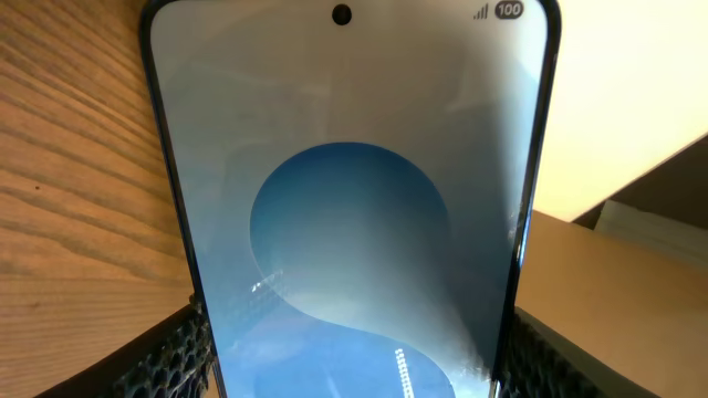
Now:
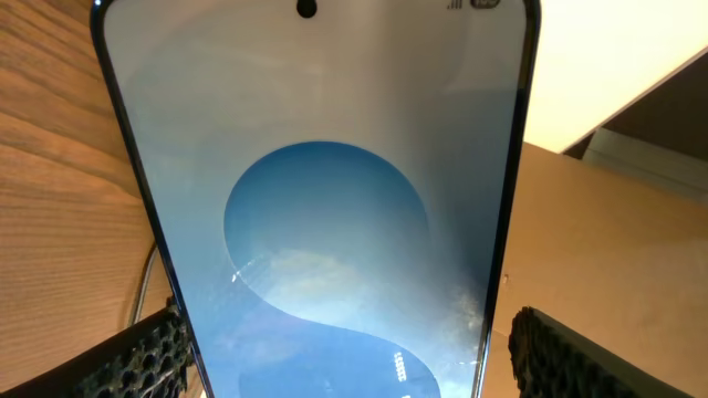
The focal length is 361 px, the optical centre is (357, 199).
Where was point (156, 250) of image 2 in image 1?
hidden
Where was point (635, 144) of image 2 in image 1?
[643, 215]
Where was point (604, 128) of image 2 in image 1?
[613, 201]
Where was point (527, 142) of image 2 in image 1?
[540, 210]
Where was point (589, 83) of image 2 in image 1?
[590, 168]
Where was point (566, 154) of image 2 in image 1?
[577, 223]
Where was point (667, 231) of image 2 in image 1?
[682, 301]
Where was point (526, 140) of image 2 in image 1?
[539, 209]
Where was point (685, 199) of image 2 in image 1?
[697, 270]
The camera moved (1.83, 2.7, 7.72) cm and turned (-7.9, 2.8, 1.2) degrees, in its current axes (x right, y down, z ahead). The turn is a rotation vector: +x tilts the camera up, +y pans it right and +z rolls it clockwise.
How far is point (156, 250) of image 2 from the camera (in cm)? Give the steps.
In image 1: hidden, so can't triangulate
Depth ≈ 29.5 cm
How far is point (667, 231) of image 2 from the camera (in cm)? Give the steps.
In image 1: (682, 301)
Lens distortion: small
With the camera's turn undone = (682, 301) rotated by (7.9, -2.8, -1.2) degrees = (645, 240)
Parallax in x = 645 - 667 = -22 px
Pixels from centre = 645 - 357 = 288 px
Depth = (focal length · move right - pixels from centre · move ahead) / parallax = (361 · 1.83 - 288 · 7.72) / (-22) = (660.63 - 2223.36) / (-22) = -1562.73 / (-22) = 71.0 cm
